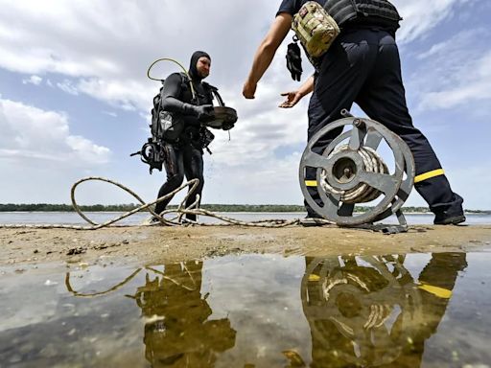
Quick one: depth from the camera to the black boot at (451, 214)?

Approximately 1.97 m.

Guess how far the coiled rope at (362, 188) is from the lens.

Approximately 1.81 m.

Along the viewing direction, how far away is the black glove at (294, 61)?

Approximately 2.18 m.

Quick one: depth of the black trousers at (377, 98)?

Approximately 2.05 m.

